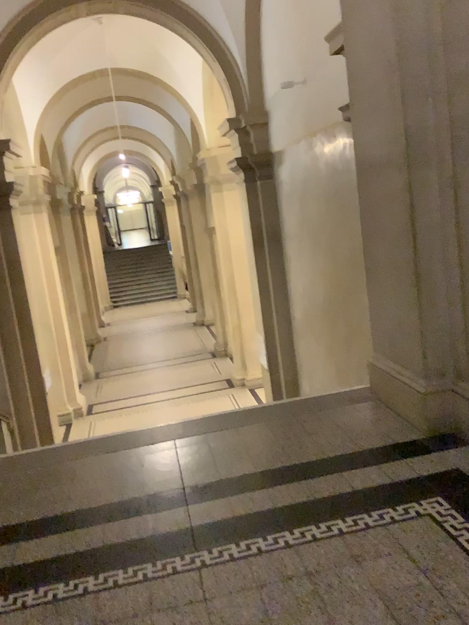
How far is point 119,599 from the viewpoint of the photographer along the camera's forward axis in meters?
2.37

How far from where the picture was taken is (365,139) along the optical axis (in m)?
3.52

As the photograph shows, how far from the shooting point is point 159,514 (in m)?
2.96

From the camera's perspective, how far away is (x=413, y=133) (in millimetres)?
3210

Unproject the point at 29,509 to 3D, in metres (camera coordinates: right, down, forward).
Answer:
(-1.06, 1.02, 3.18)

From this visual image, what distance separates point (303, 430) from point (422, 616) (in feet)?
5.73

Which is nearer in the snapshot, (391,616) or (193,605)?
(391,616)

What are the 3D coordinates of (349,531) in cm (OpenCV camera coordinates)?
(49, 93, 258)

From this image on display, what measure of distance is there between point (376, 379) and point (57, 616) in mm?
2468

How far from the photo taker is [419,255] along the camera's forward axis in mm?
3325

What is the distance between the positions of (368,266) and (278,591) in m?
2.19

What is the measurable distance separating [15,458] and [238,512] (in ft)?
5.69

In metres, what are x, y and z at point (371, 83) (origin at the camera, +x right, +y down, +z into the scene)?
(0.78, -1.31, 3.37)

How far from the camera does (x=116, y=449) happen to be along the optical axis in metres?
3.82

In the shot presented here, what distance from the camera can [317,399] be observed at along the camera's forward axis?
431 cm

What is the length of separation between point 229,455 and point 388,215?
1.68m

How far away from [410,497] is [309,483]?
1.69 feet

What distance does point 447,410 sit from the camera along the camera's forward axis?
3288 millimetres

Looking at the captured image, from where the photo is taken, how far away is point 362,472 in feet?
10.2
